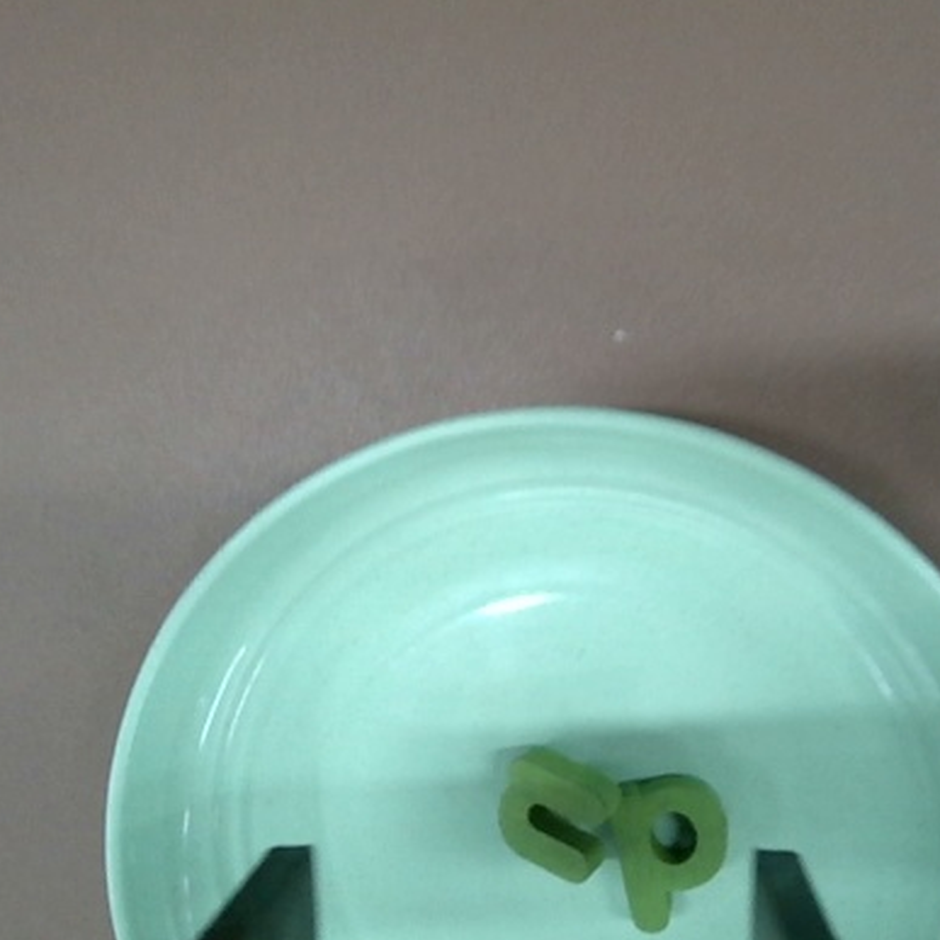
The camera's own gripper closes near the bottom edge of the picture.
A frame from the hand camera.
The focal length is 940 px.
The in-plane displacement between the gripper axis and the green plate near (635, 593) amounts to 2.0 centimetres right and 5.1 centimetres up.
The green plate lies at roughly 20.5 centimetres from the camera.
